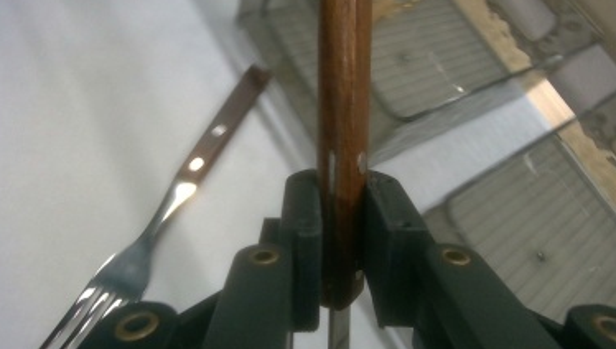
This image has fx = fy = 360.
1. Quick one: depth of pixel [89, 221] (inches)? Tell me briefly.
The depth of pixel [89, 221] is 7.0 inches.
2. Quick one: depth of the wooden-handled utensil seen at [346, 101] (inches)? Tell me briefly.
The depth of the wooden-handled utensil seen at [346, 101] is 3.3 inches.
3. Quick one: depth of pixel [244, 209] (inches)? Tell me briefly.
The depth of pixel [244, 209] is 8.2 inches.
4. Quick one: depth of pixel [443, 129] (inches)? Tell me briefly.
The depth of pixel [443, 129] is 10.7 inches.
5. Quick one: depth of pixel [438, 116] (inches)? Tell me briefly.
The depth of pixel [438, 116] is 8.3 inches.
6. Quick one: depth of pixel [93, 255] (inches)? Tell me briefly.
The depth of pixel [93, 255] is 6.8 inches.
